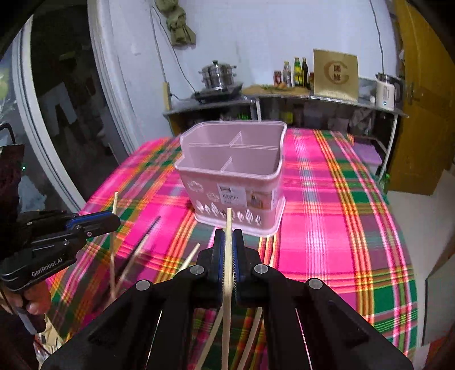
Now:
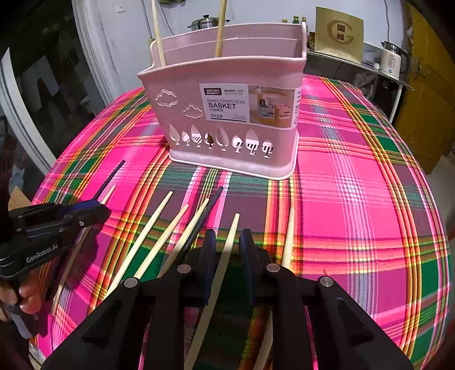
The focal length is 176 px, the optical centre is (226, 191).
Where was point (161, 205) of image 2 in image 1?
[192, 252]
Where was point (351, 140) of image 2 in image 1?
[326, 200]
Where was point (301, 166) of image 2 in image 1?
[283, 226]
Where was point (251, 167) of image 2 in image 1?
[249, 230]
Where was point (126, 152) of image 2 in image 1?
[160, 209]
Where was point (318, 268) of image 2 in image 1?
hidden
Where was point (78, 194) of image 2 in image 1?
[122, 237]
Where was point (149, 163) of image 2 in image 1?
[180, 221]
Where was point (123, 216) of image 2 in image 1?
[165, 258]
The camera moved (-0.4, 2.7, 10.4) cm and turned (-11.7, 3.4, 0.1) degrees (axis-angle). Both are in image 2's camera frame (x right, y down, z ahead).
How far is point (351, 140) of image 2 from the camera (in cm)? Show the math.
Same point in image 1: (326, 200)
Lens distortion: too large to triangulate
Depth ≈ 18.4 cm
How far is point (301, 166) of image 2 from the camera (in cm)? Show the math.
Same point in image 1: (283, 226)
Lens distortion: too large to triangulate
Depth ≈ 16.7 cm
